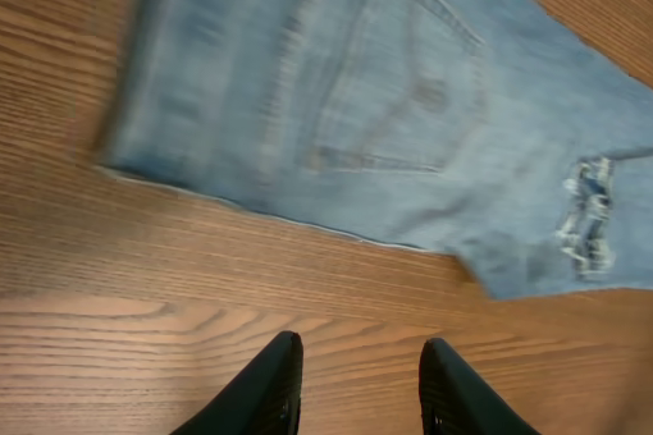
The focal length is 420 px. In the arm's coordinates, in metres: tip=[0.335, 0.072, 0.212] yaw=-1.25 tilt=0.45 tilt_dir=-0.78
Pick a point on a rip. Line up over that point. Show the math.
Rip: at (583, 229)
Spot straight below the gripper: (235, 178)
Error right in the picture ≈ 0.358 m
Error up in the picture ≈ -0.079 m
Picture right, in the arm's axes = (cos(yaw), sin(yaw)) = (cos(-1.25), sin(-1.25)) = (0.315, -0.949)
Picture up, in the arm's axes = (-sin(yaw), cos(yaw)) = (0.949, 0.315)
Move = error right × picture right + error up × picture up = 0.358 × (0.315, -0.949) + (-0.079) × (0.949, 0.315) = (0.038, -0.365) m
New position = tip + move = (0.335, 0.072) + (0.038, -0.365) = (0.373, -0.293) m
Length of the move = √(0.038² + (-0.365)²) = 0.367 m
Lined up before the move (within 0.02 m)? 0.367 ≥ 0.02, so no
